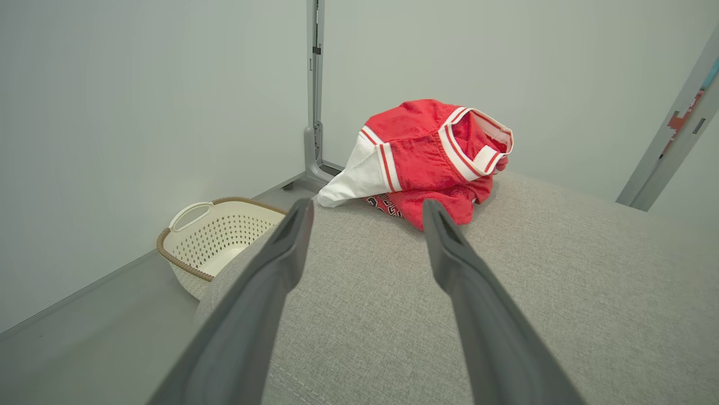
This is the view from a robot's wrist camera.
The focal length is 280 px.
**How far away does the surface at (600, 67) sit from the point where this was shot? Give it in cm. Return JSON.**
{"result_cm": 60.0}

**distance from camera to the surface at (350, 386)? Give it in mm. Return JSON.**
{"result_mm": 197}

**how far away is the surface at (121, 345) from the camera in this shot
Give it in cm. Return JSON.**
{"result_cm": 48.0}

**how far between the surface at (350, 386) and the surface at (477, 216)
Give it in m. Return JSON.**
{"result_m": 0.247}

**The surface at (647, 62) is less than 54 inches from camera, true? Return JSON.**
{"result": true}

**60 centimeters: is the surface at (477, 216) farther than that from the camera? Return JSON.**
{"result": false}

